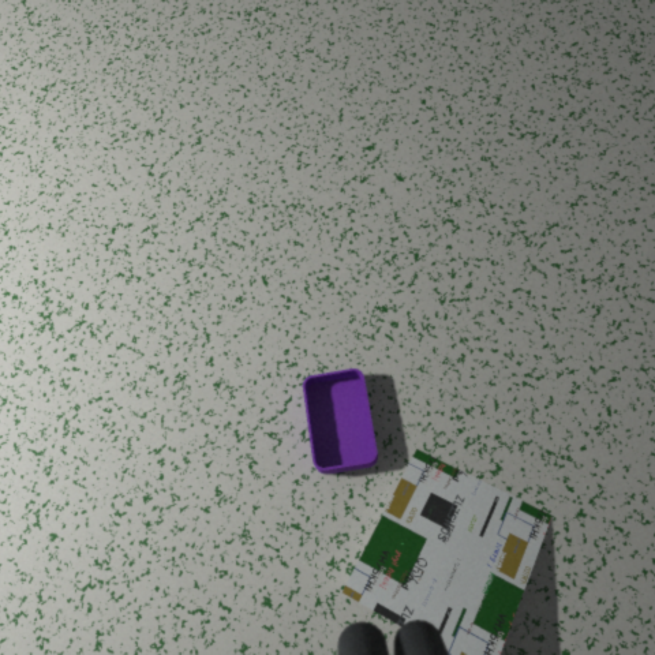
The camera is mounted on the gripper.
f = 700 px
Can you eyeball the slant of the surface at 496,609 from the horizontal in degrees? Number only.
15
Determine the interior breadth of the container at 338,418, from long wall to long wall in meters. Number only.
0.038
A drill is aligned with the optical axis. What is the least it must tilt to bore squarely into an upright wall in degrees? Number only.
67
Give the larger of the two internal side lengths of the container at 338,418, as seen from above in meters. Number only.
0.060
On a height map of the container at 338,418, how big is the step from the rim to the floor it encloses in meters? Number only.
0.012
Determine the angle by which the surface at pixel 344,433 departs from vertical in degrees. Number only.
90
